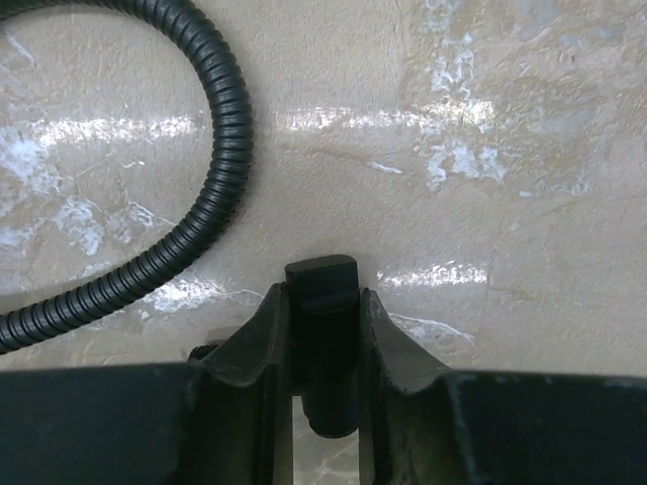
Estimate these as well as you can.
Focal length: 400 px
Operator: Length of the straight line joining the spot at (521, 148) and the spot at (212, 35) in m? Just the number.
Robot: 0.113
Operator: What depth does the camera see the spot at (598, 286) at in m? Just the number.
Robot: 0.156
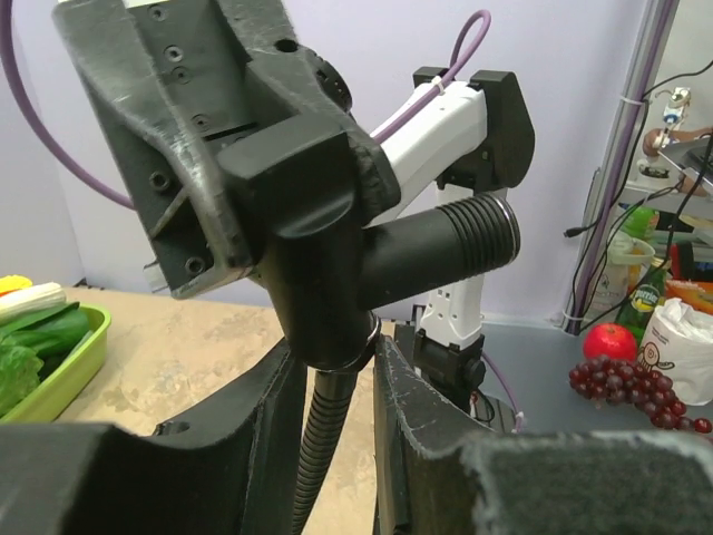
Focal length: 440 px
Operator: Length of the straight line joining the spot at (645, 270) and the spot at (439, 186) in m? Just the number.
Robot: 0.553
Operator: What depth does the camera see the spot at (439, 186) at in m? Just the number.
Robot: 0.459
